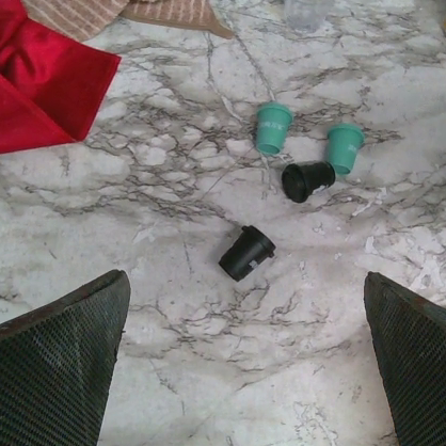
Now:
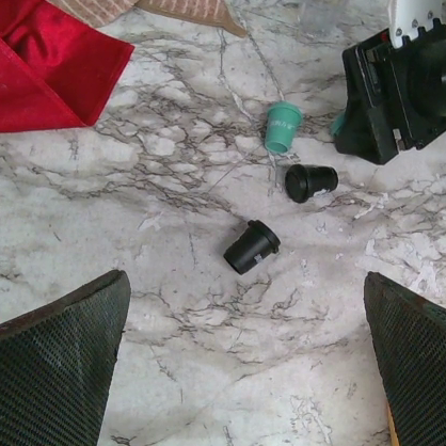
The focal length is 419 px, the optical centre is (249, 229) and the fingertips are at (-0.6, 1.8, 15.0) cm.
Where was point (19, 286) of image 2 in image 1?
[18, 306]
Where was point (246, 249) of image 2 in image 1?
[240, 256]
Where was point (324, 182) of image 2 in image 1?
[322, 180]
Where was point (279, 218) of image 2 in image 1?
[274, 220]
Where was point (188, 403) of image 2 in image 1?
[190, 415]
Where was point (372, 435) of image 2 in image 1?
[380, 439]
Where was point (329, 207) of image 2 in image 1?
[325, 206]
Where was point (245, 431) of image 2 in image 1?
[249, 441]
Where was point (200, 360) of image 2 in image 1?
[200, 370]
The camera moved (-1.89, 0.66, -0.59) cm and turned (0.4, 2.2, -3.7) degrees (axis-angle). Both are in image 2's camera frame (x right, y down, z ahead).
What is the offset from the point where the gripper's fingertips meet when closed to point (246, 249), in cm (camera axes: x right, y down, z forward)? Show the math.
Match in image 1: (240, 256)
Lens distortion: small
Without the rotation = (240, 256) rotated by (-0.4, -2.2, 3.7) degrees = (222, 258)
Parallax in x = 222 − 246 = -24 px
Pixels from centre = 222 − 249 = -27 px
Depth = (focal length × move right − pixels from centre × move ahead) ÷ parallax = (419 × (-1.89) − (-27) × (-0.59)) ÷ (-24) = (-791.91 − 15.93) ÷ (-24) = -807.84 ÷ (-24) = 33.7 cm
Right of the camera = (x − centre x) × depth ÷ focal length = (246 − 249) × 33.7 ÷ 419 = -0.2 cm
Down from the camera = (y − centre y) × depth ÷ focal length = (249 − 229) × 33.7 ÷ 419 = 1.6 cm
From the fingertips = (right, down, depth) − fingertips = (-0.2, 1.6, 33.7) − (-0.6, 1.8, 15.0) = (0.4, -0.2, 18.7) cm
Between the fingers? no
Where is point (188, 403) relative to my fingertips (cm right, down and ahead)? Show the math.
Match in image 1: (190, 415)
Lens distortion: small
Without the rotation = (190, 415) rotated by (-0.4, -2.2, 3.7) degrees = (161, 415)
Parallax in x = 161 − 188 = -27 px
Pixels from centre = 161 − 249 = -88 px
Depth = (focal length × move right − pixels from centre × move ahead) ÷ parallax = (419 × (-1.89) − (-88) × (-0.59)) ÷ (-27) = (-791.91 − 51.92) ÷ (-27) = -843.83 ÷ (-27) = 31.3 cm
Right of the camera = (x − centre x) × depth ÷ focal length = (188 − 249) × 31.3 ÷ 419 = -4.6 cm
Down from the camera = (y − centre y) × depth ÷ focal length = (403 − 229) × 31.3 ÷ 419 = 13.0 cm
From the fingertips = (right, down, depth) − fingertips = (-4.6, 13.0, 31.3) − (-0.6, 1.8, 15.0) = (-4.0, 11.2, 16.3) cm
Between the fingers? no
